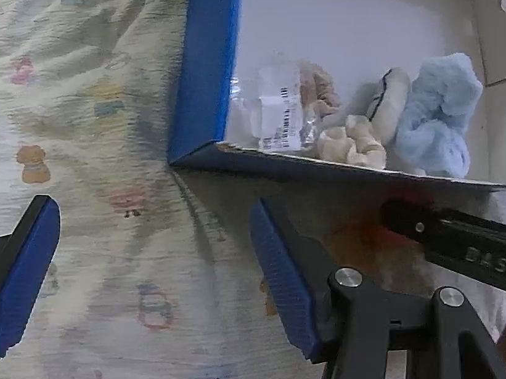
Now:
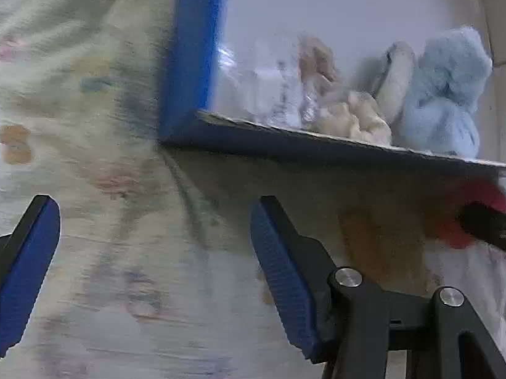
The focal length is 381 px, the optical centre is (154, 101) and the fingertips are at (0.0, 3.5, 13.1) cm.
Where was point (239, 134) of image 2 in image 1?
[246, 160]
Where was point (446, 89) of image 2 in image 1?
[438, 112]
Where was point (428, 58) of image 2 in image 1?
[422, 83]
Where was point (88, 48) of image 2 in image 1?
[101, 74]
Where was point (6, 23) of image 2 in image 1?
[21, 47]
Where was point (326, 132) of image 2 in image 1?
[326, 155]
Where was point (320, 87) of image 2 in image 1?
[320, 111]
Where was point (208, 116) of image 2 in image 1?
[222, 145]
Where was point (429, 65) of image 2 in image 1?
[422, 89]
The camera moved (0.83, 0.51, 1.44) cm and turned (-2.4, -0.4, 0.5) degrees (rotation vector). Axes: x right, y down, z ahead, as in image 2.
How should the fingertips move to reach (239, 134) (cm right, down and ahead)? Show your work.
Match in image 1: (246, 160)
Lens distortion: too large to triangulate
Depth by eye ≈ 13.9 cm
Right of the camera = (x − centre x) × depth ÷ focal length = (239 − 154) × 13.9 ÷ 381 = 3.1 cm
Down from the camera = (y − centre y) × depth ÷ focal length = (134 − 101) × 13.9 ÷ 381 = 1.2 cm
Offset = (right, down, depth) − fingertips = (3.1, 1.2, 13.9) − (0.0, 3.5, 13.1) = (3.1, -2.3, 0.8) cm
Would closing now pinch that exact spot? no
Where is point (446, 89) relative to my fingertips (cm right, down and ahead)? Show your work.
Match in image 1: (438, 112)
Lens distortion: too large to triangulate
Depth by eye ≈ 20.4 cm
Right of the camera ≈ 19.9 cm
Down from the camera ≈ -0.8 cm
Offset = (right, down, depth) − fingertips = (19.9, -0.8, 20.4) − (0.0, 3.5, 13.1) = (19.9, -4.3, 7.3) cm
Would closing now pinch that exact spot? no
